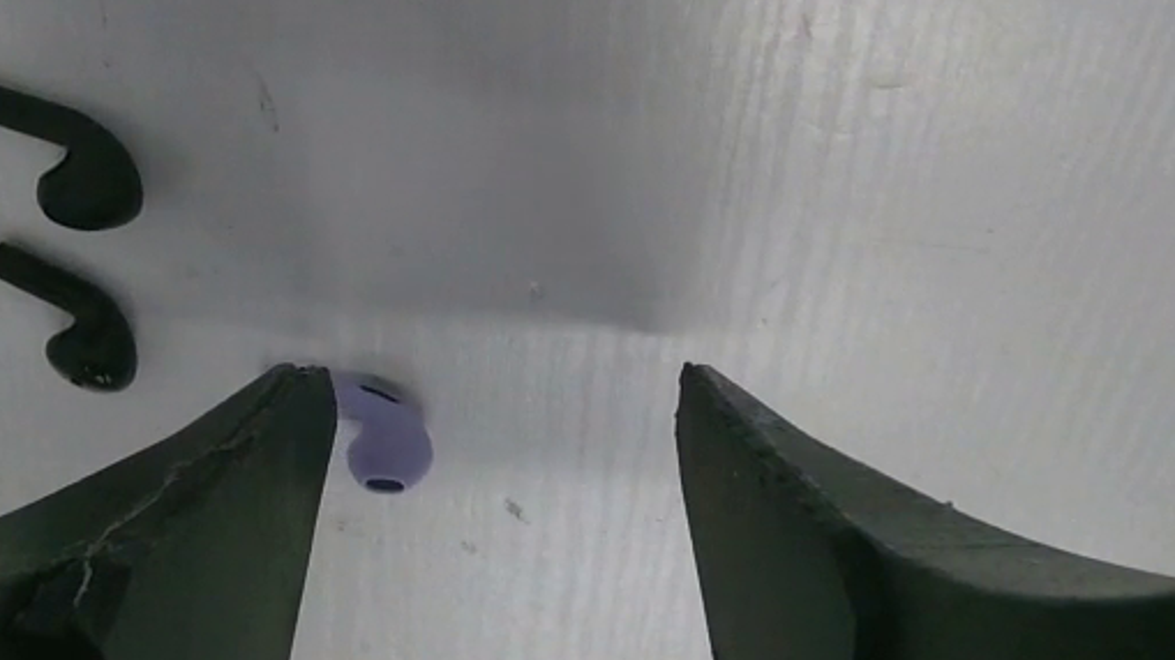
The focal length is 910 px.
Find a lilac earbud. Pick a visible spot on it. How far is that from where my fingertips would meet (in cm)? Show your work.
Where the fingertips would meet: pixel (497, 382), depth ≈ 14.9 cm
Lilac earbud: pixel (391, 453), depth ≈ 16.1 cm
Forward = object depth - fingertip depth = 16.1 - 14.9 = 1.2 cm
Right of the fingertips ≈ -1.9 cm
Down from the fingertips ≈ 1.4 cm
Distance = √(forward² + right² + down²) = √(1.2² + (-1.9)² + 1.4²) = 2.6 cm
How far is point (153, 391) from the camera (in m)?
0.169
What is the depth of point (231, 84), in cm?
14.4
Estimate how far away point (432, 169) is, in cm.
14.9
